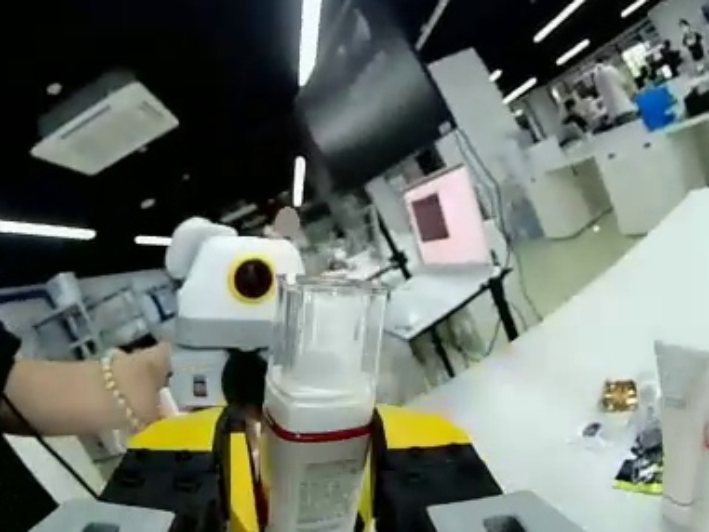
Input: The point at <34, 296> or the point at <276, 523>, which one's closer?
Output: the point at <276, 523>
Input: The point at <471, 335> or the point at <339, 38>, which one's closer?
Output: the point at <339, 38>
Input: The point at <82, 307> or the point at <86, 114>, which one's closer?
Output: the point at <86, 114>
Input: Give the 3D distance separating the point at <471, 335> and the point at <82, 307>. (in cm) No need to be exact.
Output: 529cm
